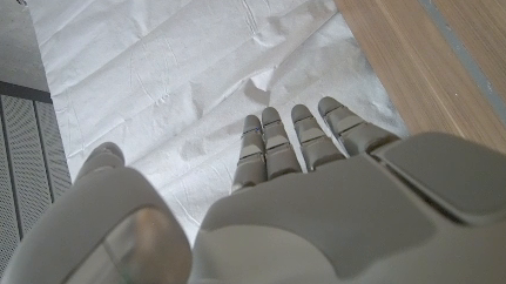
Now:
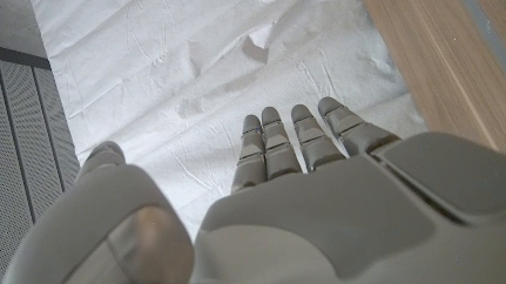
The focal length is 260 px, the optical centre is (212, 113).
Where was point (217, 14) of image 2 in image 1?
[219, 57]
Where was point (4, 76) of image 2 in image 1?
[5, 111]
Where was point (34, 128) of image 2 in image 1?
[32, 163]
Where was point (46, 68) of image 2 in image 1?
[48, 102]
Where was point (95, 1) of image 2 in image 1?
[100, 43]
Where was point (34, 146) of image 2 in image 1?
[31, 181]
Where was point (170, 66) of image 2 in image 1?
[173, 106]
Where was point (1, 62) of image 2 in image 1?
[3, 97]
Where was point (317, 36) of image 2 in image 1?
[318, 81]
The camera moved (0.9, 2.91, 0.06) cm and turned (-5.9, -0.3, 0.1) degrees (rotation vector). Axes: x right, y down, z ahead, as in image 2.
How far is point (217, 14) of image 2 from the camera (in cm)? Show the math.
In image 1: (219, 57)
Lens distortion: small, but non-square pixels can throw off triangulation
Depth ≈ 69.0 cm
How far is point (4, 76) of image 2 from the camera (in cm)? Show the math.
In image 1: (5, 111)
Lens distortion: small
With the camera's turn undone = (5, 111) rotated by (5.9, 0.3, -0.1) degrees = (6, 85)
Disparity in y = 85 − 76 = 9 px, too small to triangulate
Depth ≈ 140.5 cm
